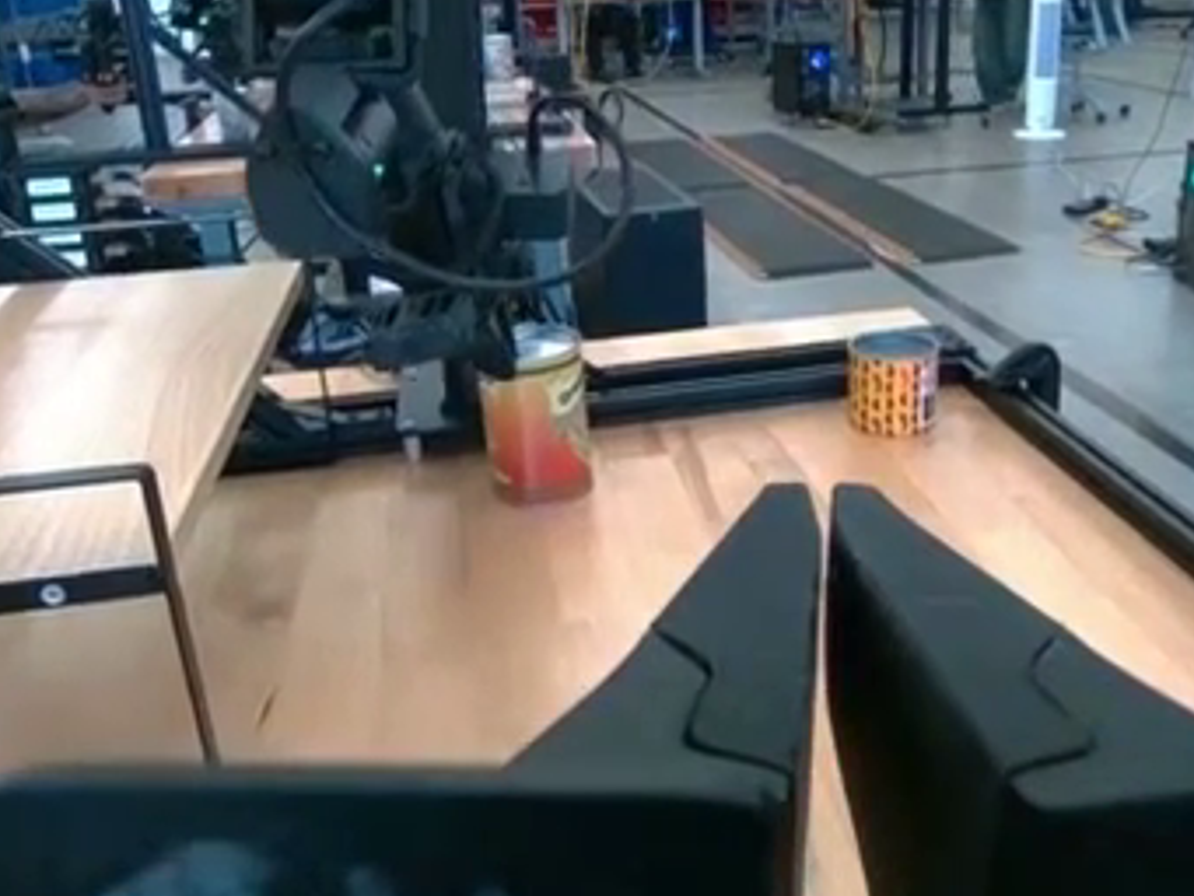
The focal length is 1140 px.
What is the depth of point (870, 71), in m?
5.590
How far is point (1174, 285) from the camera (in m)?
3.958
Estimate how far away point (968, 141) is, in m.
5.443
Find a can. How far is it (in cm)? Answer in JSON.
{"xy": [530, 404], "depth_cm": 70.1}
